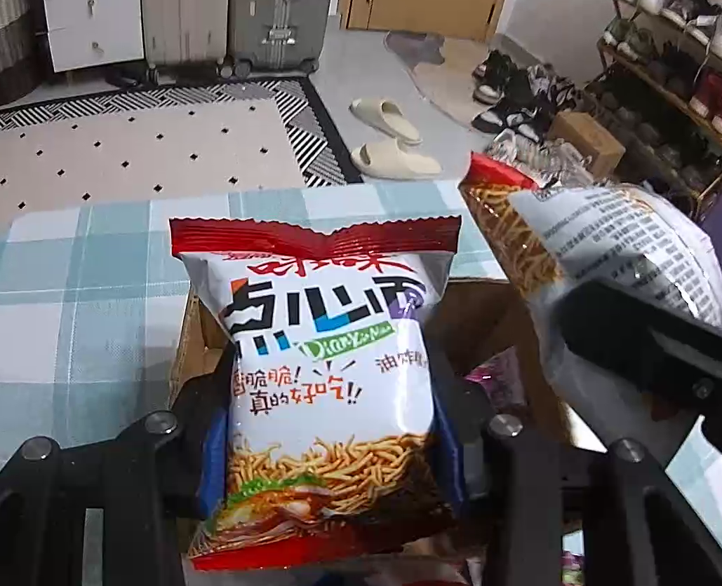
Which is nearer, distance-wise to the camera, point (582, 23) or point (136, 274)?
point (136, 274)

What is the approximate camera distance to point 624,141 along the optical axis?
5.603 feet

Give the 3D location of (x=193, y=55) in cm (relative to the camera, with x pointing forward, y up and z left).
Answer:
(164.0, 106.5, 76.5)

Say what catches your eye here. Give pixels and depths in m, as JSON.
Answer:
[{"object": "counter", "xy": [66, 296], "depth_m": 0.357}]

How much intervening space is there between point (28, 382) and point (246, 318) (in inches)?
13.45

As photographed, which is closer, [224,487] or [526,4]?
[224,487]

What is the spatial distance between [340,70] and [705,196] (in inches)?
74.32

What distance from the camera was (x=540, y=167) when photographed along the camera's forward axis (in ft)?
5.619

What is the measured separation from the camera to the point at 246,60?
1765 mm

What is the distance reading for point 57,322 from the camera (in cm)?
33.9

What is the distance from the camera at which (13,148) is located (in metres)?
1.163

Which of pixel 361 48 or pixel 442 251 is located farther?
pixel 361 48

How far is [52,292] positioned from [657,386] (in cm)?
46.7

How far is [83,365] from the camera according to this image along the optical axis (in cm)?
32.4

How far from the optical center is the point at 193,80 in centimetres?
163.3

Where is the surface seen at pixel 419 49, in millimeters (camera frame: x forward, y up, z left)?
(2497, 1586, -406)

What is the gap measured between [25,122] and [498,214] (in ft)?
6.300

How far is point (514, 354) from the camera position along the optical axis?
29.5cm
